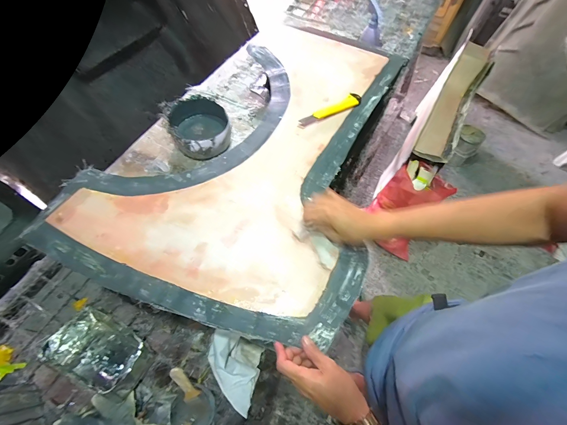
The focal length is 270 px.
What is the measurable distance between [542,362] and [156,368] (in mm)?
644

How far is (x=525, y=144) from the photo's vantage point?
1.825m

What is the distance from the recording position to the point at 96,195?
56.0cm

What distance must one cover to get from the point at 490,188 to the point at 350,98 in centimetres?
147.5

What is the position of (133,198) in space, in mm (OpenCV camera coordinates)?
(-313, -30, 556)

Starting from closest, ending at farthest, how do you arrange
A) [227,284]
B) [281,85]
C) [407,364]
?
1. [407,364]
2. [227,284]
3. [281,85]

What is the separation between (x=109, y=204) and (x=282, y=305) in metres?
0.411

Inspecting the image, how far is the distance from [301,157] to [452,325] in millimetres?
421

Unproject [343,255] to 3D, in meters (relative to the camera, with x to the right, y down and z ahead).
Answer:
(0.111, 0.079, 0.494)

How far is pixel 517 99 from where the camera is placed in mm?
1790

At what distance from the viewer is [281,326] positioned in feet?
1.439

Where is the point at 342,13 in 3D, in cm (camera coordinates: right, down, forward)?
(25.8, -87.7, 117.0)

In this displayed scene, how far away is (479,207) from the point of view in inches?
14.44

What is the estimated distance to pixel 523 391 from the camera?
0.216m

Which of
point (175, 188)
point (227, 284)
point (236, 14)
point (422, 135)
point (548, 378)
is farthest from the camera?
point (236, 14)

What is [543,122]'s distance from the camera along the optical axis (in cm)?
181.8

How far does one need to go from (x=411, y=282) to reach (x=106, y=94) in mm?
1764

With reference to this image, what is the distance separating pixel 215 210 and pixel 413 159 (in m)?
0.996

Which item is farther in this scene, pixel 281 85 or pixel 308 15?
pixel 308 15

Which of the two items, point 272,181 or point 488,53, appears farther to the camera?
point 488,53

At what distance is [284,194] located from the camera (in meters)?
0.562

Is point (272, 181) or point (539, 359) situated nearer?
point (539, 359)

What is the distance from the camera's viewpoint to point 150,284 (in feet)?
1.543
